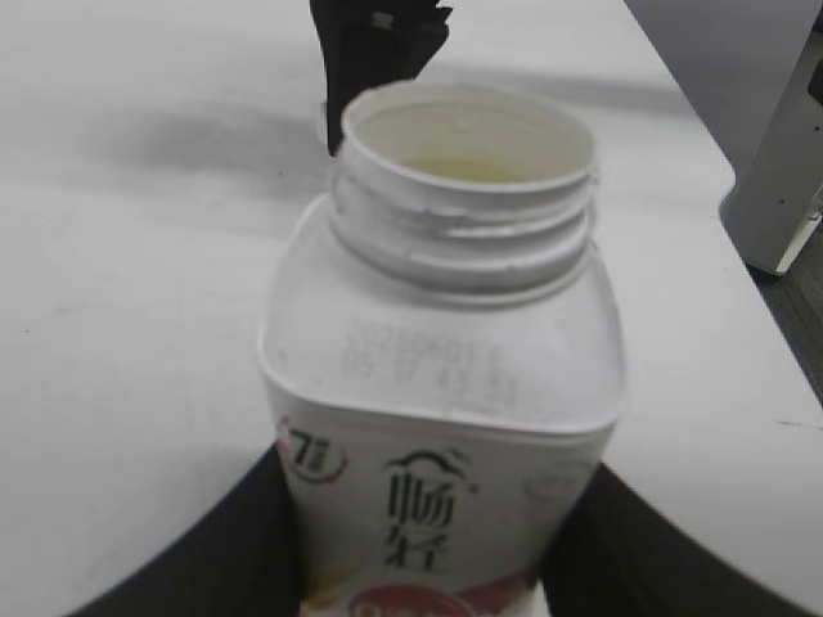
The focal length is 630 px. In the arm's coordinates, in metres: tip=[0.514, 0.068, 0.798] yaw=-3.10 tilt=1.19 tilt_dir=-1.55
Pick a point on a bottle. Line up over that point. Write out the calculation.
Bottle: pixel (461, 487)
Spot straight below the gripper: (409, 582)
Gap right in the picture ≈ 0.002 m
Gap up in the picture ≈ -0.020 m (as if seen from straight overhead; perspective puts the point's pixel above the landing spot)
Picture right, in the arm's axes = (cos(yaw), sin(yaw)) = (cos(-3.10), sin(-3.10)) = (-0.999, -0.042)
Picture up, in the arm's axes = (-sin(yaw), cos(yaw)) = (0.042, -0.999)
Move = gap right * picture right + gap up * picture up = 0.002 * (-0.999, -0.042) + (-0.020) * (0.042, -0.999) = (-0.003, 0.020) m
Target = tip + move = (0.514, 0.068) + (-0.003, 0.020) = (0.511, 0.088) m
Length of the move = sqrt((-0.003)^2 + 0.020^2) = 0.02022 m
Lined up before moving (within 0.02 m)? 0.02022 >= 0.02, so no
